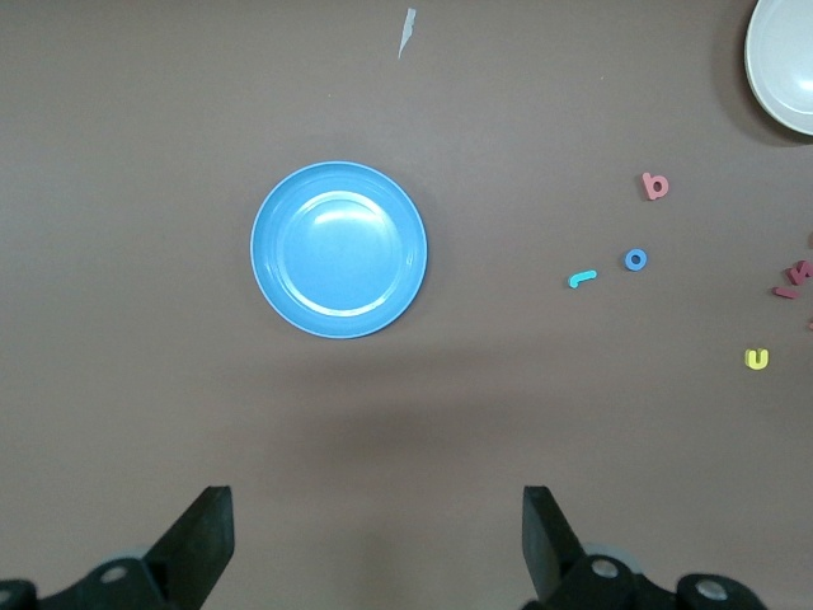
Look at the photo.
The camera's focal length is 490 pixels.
<question>will need to grip the blue plate, how wide is it
[millimetres] A rough figure will do. Number only.</question>
<answer>197</answer>
